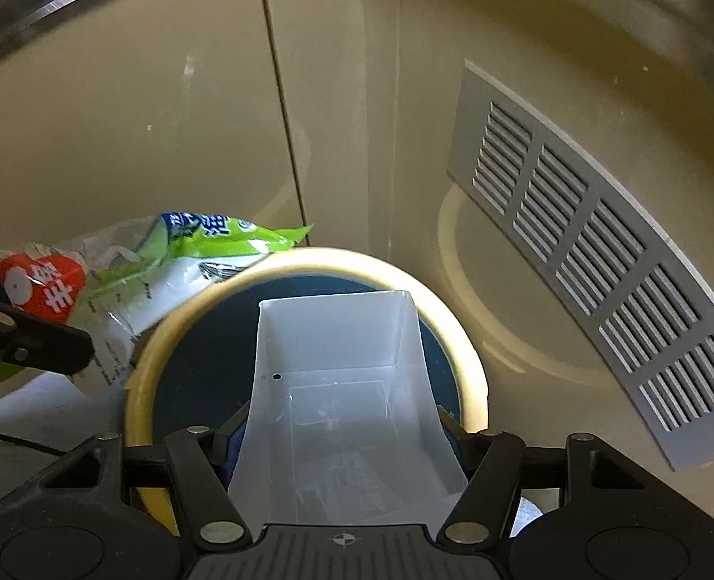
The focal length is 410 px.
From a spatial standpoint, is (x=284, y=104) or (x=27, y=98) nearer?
(x=27, y=98)

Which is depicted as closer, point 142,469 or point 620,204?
point 142,469

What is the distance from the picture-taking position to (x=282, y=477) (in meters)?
0.13

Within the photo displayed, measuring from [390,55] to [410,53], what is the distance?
0.085ft

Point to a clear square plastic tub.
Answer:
(339, 387)

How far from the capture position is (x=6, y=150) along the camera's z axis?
183mm

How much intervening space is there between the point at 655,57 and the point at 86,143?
303mm

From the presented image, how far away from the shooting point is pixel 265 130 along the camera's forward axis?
29.3 centimetres

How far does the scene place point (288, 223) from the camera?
382 mm

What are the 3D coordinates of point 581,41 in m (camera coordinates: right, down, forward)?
(0.087, -0.097, 0.123)

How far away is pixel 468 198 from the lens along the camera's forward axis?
25.3cm

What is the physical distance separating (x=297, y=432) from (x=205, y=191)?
0.23 m

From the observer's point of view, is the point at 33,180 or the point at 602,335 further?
the point at 33,180

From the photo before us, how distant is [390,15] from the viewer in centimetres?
22.4

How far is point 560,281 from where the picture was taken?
203 mm

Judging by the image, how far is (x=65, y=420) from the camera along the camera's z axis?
26.7 centimetres

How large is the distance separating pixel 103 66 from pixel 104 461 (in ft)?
0.75

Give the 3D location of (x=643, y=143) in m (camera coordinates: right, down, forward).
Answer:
(0.107, -0.056, 0.122)
